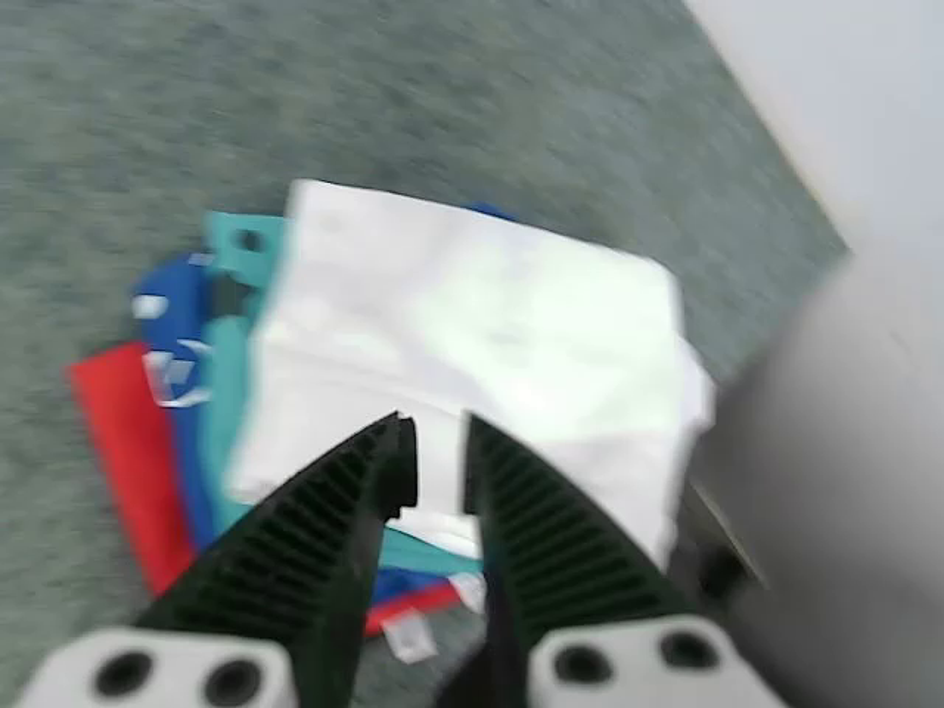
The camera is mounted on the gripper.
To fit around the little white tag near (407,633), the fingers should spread 2 cm.
